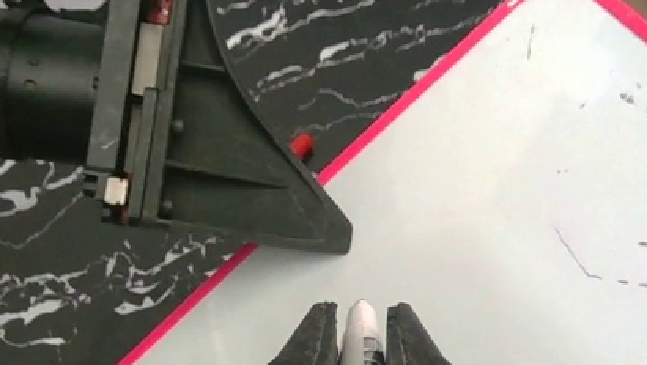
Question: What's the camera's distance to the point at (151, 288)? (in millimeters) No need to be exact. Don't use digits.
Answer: four hundred six millimetres

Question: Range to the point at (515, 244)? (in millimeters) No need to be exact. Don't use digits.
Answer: two hundred forty-three millimetres

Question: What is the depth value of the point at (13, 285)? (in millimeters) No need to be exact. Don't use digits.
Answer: four hundred seventeen millimetres

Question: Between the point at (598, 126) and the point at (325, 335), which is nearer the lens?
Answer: the point at (325, 335)

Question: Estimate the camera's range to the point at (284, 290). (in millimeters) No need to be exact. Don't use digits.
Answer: two hundred eighty-three millimetres

